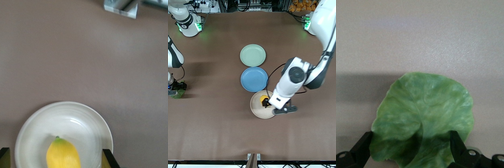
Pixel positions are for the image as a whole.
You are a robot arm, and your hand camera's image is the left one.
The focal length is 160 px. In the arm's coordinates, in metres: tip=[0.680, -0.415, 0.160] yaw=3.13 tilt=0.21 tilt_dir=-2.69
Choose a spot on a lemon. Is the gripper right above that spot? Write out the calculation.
Lemon: at (63, 162)
Spot straight below the gripper: (46, 129)
Error right in the image: about 0.024 m
Error up in the image: about -0.047 m
Image right, in the arm's axes = (cos(yaw), sin(yaw)) = (cos(3.13), sin(3.13)) = (-1.000, 0.012)
Image up, in the arm's axes = (-sin(yaw), cos(yaw)) = (-0.012, -1.000)
Move = error right * image right + error up * image up = 0.024 * (-1.000, 0.012) + (-0.047) * (-0.012, -1.000) = (-0.023, 0.047) m
New position = tip + move = (0.680, -0.415) + (-0.023, 0.047) = (0.657, -0.368) m
Distance to move = sqrt((-0.023)^2 + 0.047^2) = 0.052 m
Lined up (within 0.02 m)? 0.052 >= 0.02, so no
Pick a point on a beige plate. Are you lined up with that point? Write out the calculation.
Beige plate: at (29, 140)
Spot straight below the gripper: (46, 129)
Error right in the image: about -0.035 m
Error up in the image: about -0.019 m
Image right, in the arm's axes = (cos(yaw), sin(yaw)) = (cos(3.13), sin(3.13)) = (-1.000, 0.012)
Image up, in the arm's axes = (-sin(yaw), cos(yaw)) = (-0.012, -1.000)
Move = error right * image right + error up * image up = -0.035 * (-1.000, 0.012) + (-0.019) * (-0.012, -1.000) = (0.035, 0.019) m
New position = tip + move = (0.680, -0.415) + (0.035, 0.019) = (0.715, -0.396) m
Distance to move = sqrt(0.035^2 + 0.019^2) = 0.040 m
Lined up (within 0.02 m)? 0.040 >= 0.02, so no
